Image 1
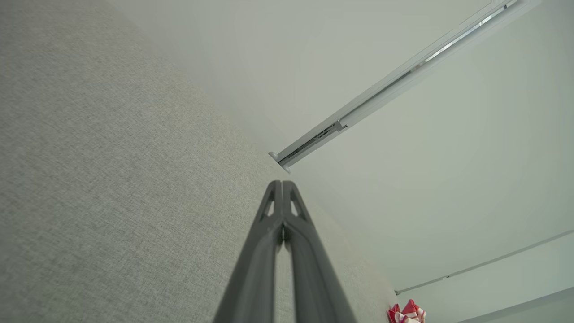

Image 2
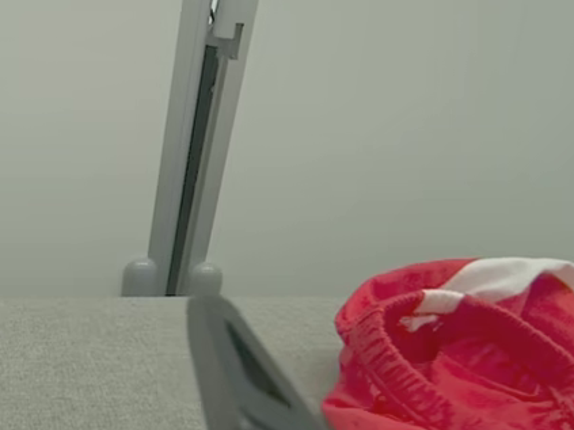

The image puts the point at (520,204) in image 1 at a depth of 0.880 meters.
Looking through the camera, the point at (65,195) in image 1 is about 0.146 meters away.
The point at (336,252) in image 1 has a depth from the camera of 0.451 meters.
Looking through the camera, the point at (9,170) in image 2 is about 0.660 meters away.
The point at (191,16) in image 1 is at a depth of 0.596 meters.
